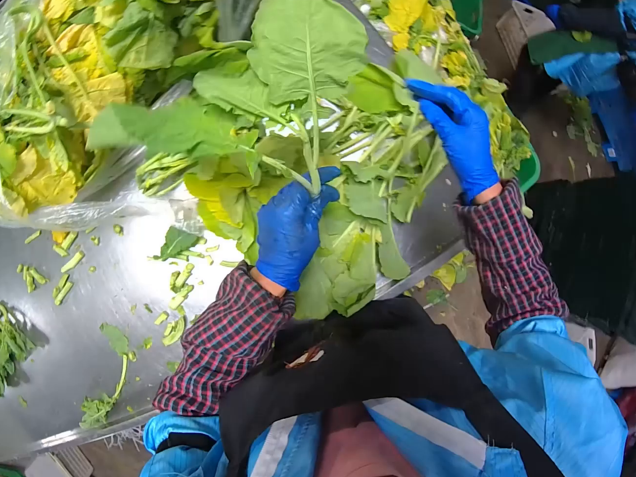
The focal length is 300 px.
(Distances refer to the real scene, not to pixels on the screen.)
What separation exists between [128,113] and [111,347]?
0.52 metres

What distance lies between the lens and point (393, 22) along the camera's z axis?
62.1cm

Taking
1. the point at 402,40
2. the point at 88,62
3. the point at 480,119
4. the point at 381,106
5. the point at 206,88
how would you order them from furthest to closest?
the point at 402,40 → the point at 381,106 → the point at 88,62 → the point at 480,119 → the point at 206,88

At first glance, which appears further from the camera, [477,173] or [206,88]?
[477,173]

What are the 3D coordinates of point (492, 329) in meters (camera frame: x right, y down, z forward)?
(0.239, 0.122, 0.347)

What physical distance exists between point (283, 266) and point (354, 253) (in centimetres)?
21.3

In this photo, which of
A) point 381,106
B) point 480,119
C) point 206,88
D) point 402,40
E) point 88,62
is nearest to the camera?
point 206,88

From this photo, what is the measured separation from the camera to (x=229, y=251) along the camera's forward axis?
1.762 feet

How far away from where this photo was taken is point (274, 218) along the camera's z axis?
312 mm

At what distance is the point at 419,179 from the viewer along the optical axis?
533 mm

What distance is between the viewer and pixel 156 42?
0.31 meters

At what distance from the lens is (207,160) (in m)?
0.40

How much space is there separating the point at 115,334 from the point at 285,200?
492mm

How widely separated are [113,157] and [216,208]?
237 mm

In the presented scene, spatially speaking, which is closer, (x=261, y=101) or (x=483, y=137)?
(x=261, y=101)

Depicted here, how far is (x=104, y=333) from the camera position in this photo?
49.3cm

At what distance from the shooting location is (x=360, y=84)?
0.51 m

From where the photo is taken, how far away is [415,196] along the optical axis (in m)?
0.53

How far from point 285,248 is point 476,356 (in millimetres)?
230

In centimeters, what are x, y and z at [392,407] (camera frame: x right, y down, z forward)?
(5.1, 11.3, 17.6)

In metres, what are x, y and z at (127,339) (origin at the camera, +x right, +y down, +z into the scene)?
(-0.389, 0.208, 0.504)

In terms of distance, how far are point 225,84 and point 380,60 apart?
48.8 centimetres

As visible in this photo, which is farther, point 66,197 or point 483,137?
point 66,197
